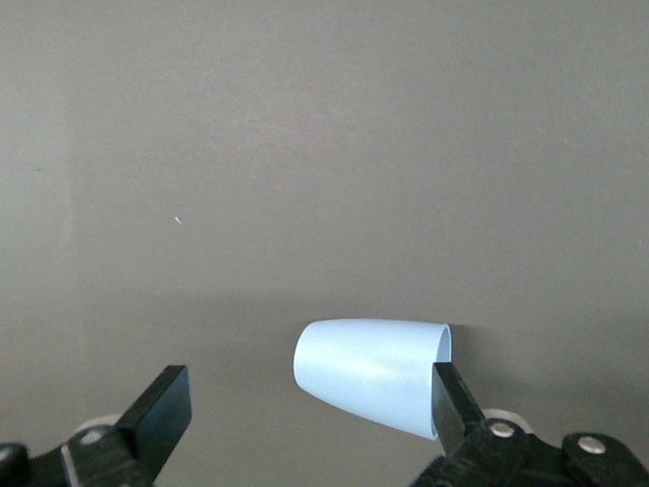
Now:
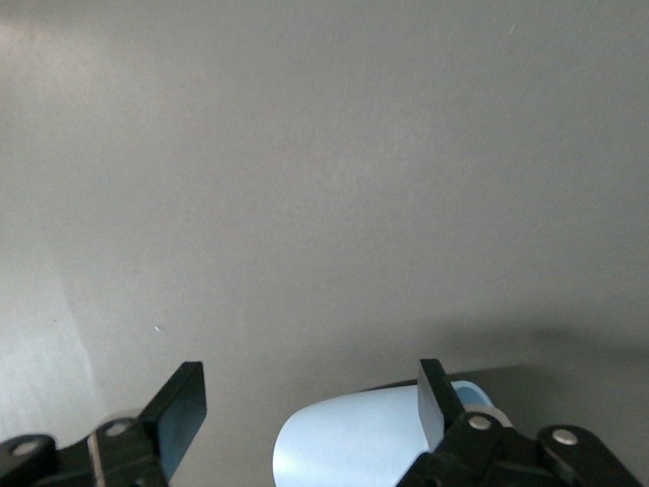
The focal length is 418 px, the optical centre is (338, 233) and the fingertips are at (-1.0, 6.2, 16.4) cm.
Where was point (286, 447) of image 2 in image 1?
[306, 348]
